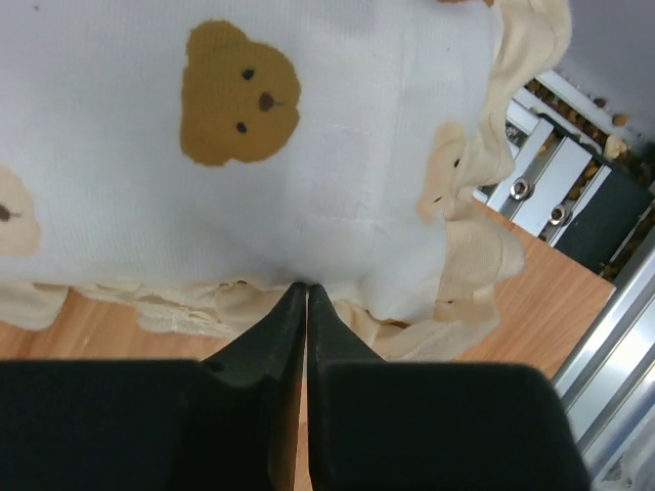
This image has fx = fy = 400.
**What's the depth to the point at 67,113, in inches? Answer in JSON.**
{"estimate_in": 4.2}

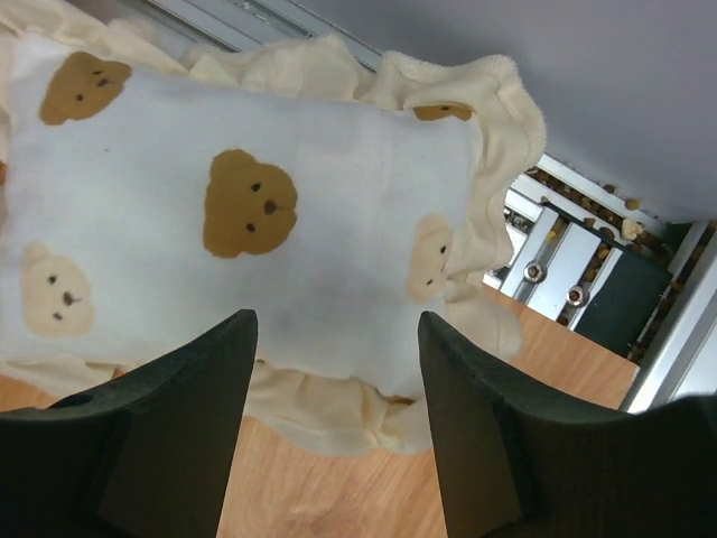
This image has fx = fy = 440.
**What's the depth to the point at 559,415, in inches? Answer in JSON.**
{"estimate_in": 2.5}

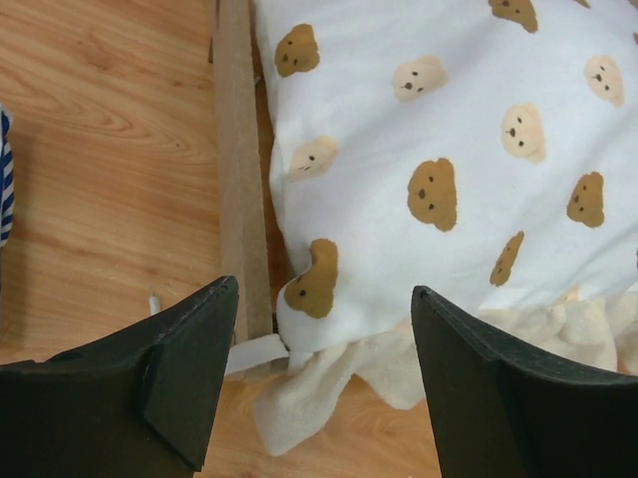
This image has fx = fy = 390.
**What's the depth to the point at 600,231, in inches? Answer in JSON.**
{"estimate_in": 10.2}

